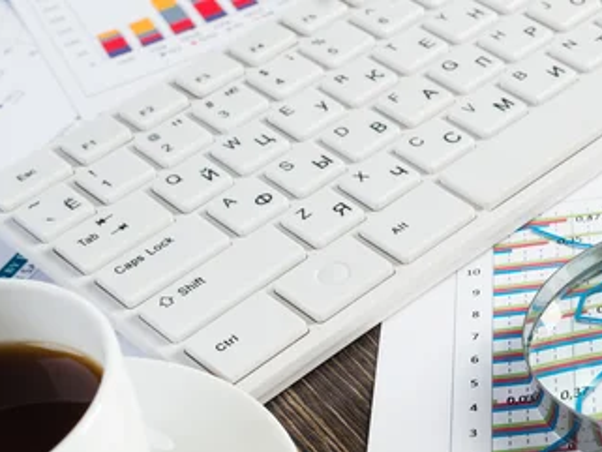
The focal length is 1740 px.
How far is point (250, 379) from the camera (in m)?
0.38
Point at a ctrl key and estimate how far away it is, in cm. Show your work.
Pixel: (246, 338)
Endpoints: (194, 359), (297, 316)
Apparent span = √((297 - 194)² + (359 - 316)²) = 112 px
Real span ≈ 2.5 cm
Distance from the camera = focal length × real span / apparent span = 1740 × 2.5 / 112 = 38.8 cm
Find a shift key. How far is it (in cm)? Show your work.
Pixel: (222, 284)
Endpoints: (150, 325), (293, 241)
Apparent span = √((293 - 150)² + (325 - 241)²) = 166 px
Real span ≈ 3.8 cm
Distance from the camera = focal length × real span / apparent span = 1740 × 3.8 / 166 = 39.8 cm
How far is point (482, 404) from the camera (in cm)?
38.0
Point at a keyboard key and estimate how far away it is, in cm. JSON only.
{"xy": [587, 109], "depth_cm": 42.7}
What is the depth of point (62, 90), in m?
0.50
